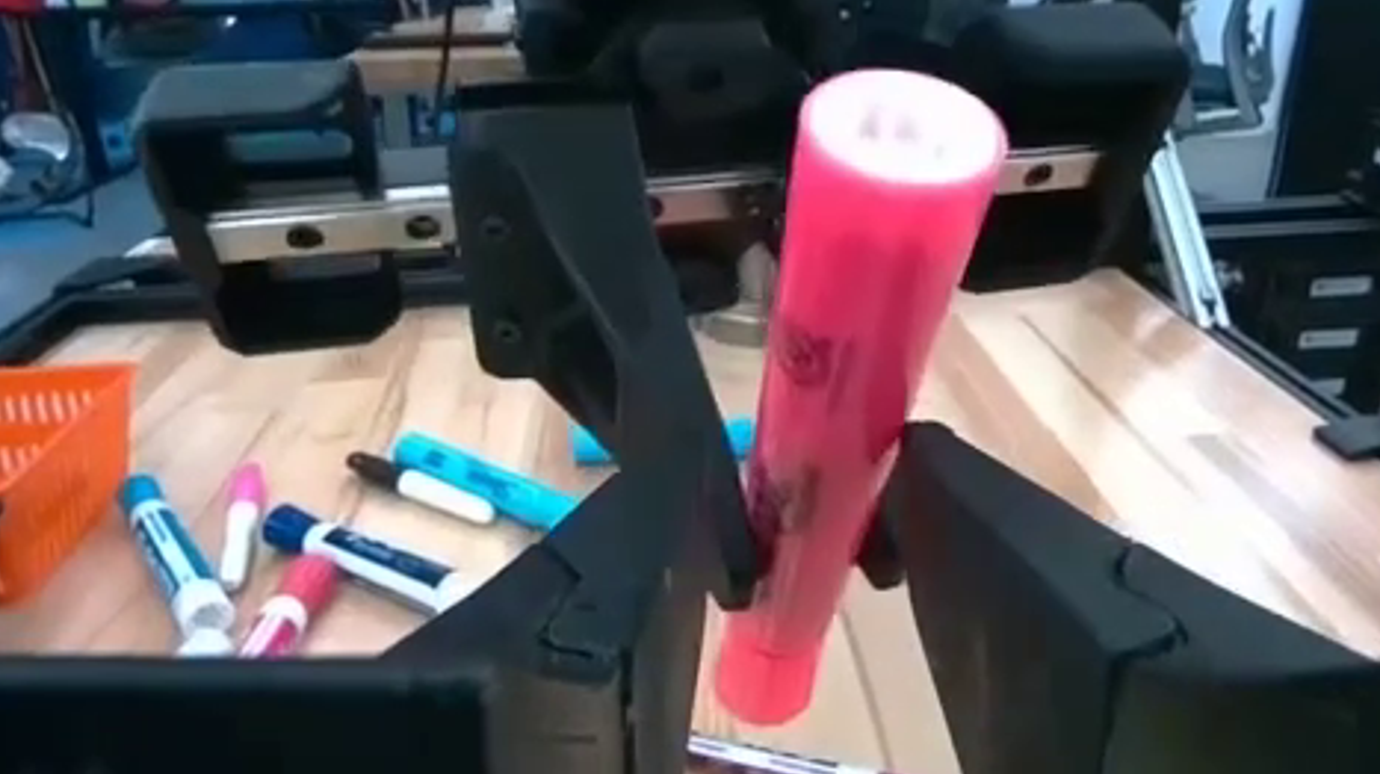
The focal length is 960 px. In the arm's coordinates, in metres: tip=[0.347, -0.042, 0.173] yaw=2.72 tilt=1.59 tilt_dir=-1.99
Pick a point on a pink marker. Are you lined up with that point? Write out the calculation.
Pink marker: at (246, 483)
Where the gripper would land if it went straight down: (809, 470)
Error right in the picture ≈ -0.239 m
Error up in the picture ≈ 0.287 m
Picture right, in the arm's axes = (cos(yaw), sin(yaw)) = (cos(2.72), sin(2.72)) = (-0.912, 0.409)
Picture up, in the arm's axes = (-sin(yaw), cos(yaw)) = (-0.409, -0.912)
Move = error right × picture right + error up × picture up = -0.239 × (-0.912, 0.409) + 0.287 × (-0.409, -0.912) = (0.101, -0.359) m
New position = tip + move = (0.347, -0.042) + (0.101, -0.359) = (0.448, -0.401) m
Length of the move = √(0.101² + (-0.359)²) = 0.373 m
Lined up (within 0.02 m)? 0.373 ≥ 0.02, so no
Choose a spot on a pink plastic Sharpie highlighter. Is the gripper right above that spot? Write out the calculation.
Pink plastic Sharpie highlighter: at (902, 137)
Where the gripper would land if it went straight down: (809, 470)
Error right in the picture ≈ 0.009 m
Error up in the picture ≈ -0.013 m (measured parallel to the ground, though from here the point appears above the landing spot)
Picture right, in the arm's axes = (cos(yaw), sin(yaw)) = (cos(2.72), sin(2.72)) = (-0.912, 0.409)
Picture up, in the arm's axes = (-sin(yaw), cos(yaw)) = (-0.409, -0.912)
Move = error right × picture right + error up × picture up = 0.009 × (-0.912, 0.409) + (-0.013) × (-0.409, -0.912) = (-0.003, 0.016) m
New position = tip + move = (0.347, -0.042) + (-0.003, 0.016) = (0.344, -0.026) m
Length of the move = √((-0.003)² + 0.016²) = 0.016 m
Lined up (within 0.02 m)? 0.016 < 0.02, so yes
